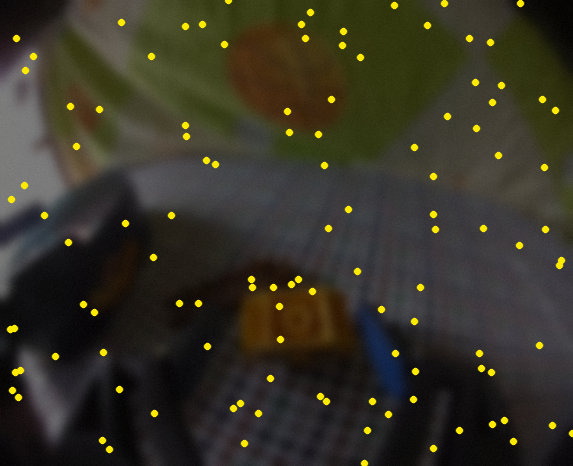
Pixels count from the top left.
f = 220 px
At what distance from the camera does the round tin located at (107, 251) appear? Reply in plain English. Its depth is about 13.2 cm.
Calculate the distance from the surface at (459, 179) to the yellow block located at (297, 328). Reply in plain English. Straight line: 31.7 cm.
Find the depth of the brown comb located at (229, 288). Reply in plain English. The brown comb located at (229, 288) sits about 15.0 cm away.
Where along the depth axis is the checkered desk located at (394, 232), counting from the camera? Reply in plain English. Its depth is about 20.0 cm.
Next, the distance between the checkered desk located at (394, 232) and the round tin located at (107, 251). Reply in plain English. Close to 25.9 cm.
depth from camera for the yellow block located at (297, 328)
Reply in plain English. Depth: 10.0 cm.
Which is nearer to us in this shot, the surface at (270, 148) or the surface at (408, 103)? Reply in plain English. It looks like the surface at (408, 103) is nearer.
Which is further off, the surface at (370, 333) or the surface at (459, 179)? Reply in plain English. The surface at (459, 179) is the more distant one.
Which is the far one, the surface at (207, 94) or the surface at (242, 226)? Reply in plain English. The surface at (207, 94), by depth.
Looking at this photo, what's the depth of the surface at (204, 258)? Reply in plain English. The depth is 18.9 cm.
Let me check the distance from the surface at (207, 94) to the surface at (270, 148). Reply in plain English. About 13.4 cm, straight-line.
